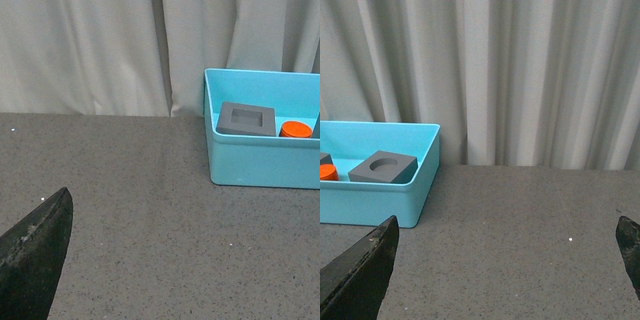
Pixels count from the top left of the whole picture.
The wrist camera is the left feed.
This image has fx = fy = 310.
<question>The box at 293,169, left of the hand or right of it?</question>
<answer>right</answer>
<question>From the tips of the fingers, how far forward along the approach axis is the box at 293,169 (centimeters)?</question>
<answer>29.6</answer>
